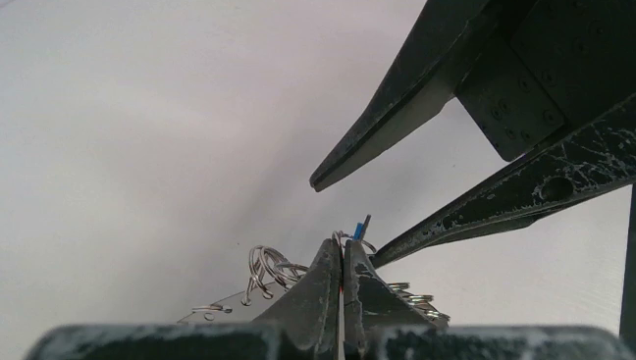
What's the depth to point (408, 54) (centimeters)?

14.1 centimeters.

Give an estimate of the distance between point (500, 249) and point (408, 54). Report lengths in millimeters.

208 millimeters.

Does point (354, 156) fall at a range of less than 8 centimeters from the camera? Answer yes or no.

No.

